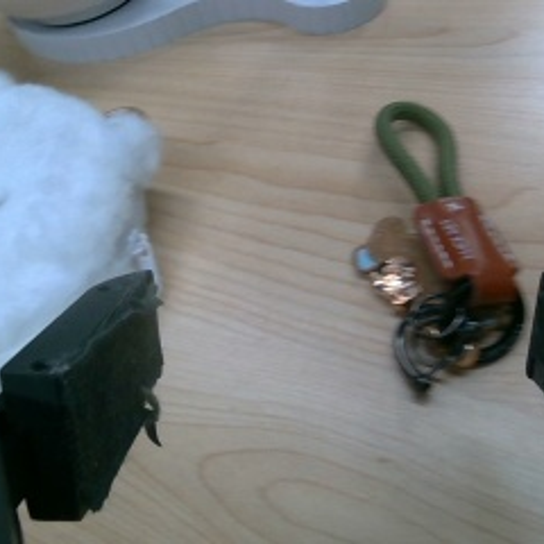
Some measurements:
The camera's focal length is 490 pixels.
### To approach the round ear located at x=137, y=137 from the side away from the keychain located at x=440, y=268, do I come in from the left or right, in the camera view?
left

### If a person described the keychain located at x=440, y=268 as being to the left of the round ear located at x=137, y=137 here, did they get it right?
no

